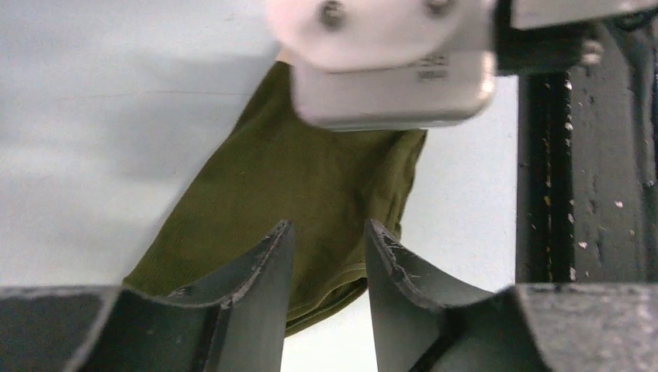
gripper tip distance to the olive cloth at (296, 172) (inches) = 4
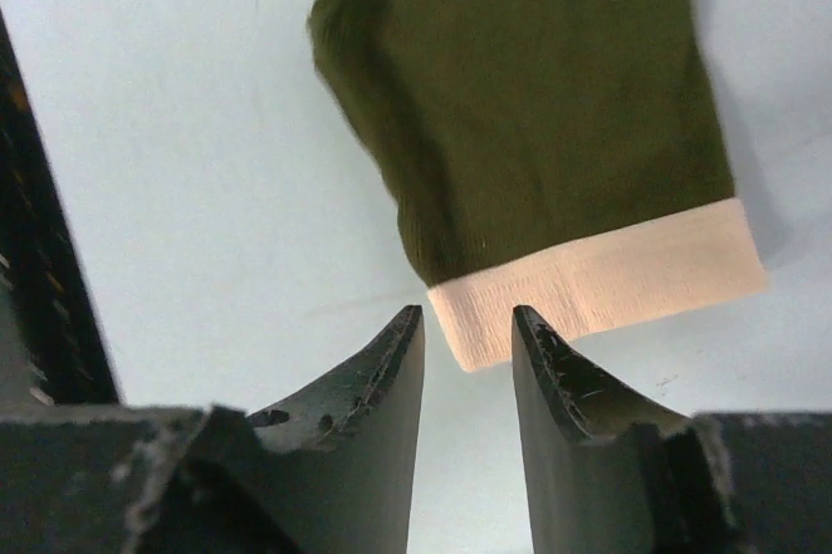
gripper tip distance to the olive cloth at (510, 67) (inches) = 5
